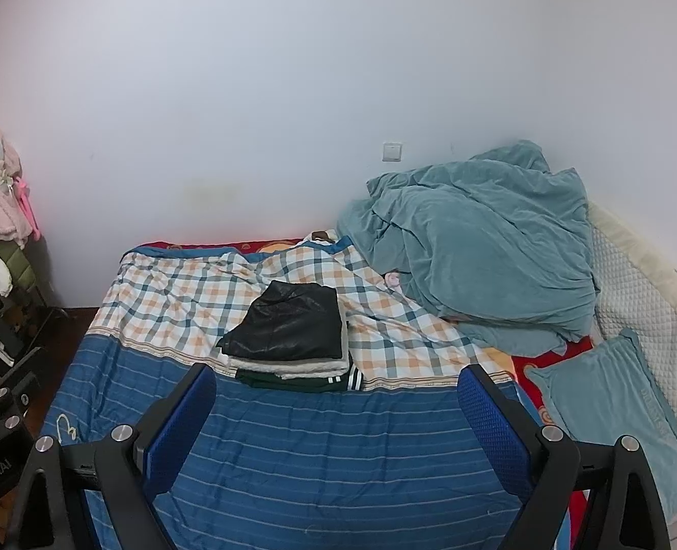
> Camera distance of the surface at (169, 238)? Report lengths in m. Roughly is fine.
around 1.30 m
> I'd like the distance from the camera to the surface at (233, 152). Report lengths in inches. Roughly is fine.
around 44 in
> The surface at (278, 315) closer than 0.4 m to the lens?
nope
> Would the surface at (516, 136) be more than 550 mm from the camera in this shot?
yep
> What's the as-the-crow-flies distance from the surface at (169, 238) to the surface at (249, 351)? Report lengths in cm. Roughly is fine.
around 91 cm
